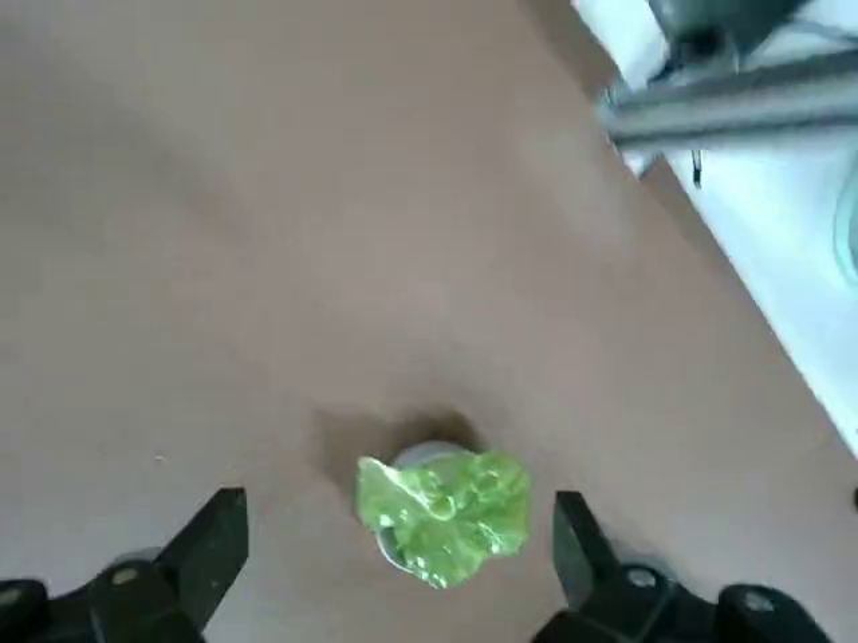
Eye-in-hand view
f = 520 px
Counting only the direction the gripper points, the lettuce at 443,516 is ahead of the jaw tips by 24 centimetres.
